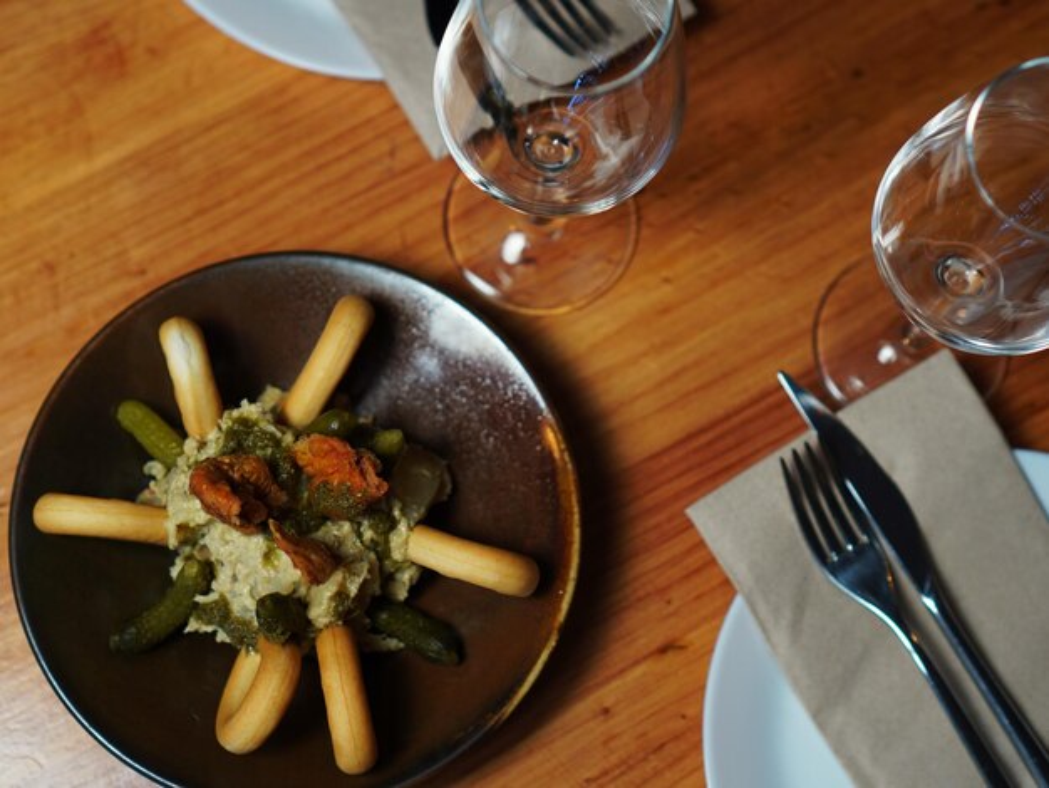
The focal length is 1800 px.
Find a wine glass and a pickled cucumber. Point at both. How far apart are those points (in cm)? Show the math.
Wine glass: at (952, 245), depth ≈ 69.2 cm
Pickled cucumber: at (165, 611), depth ≈ 67.7 cm
Offset in the image plane ≈ 33.0 cm
Depth offset = 69.2 − 67.7 = 1.5 cm
Total distance = √(offset in the image plane² + depth offset²) = √(33.0² + 1.5²) = 33.0 cm
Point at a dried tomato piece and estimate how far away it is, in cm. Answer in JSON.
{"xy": [237, 490], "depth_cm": 64.4}
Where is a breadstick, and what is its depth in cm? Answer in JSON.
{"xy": [346, 699], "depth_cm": 65.7}
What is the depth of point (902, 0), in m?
0.804
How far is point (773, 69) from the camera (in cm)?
79.5
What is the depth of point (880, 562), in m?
0.700
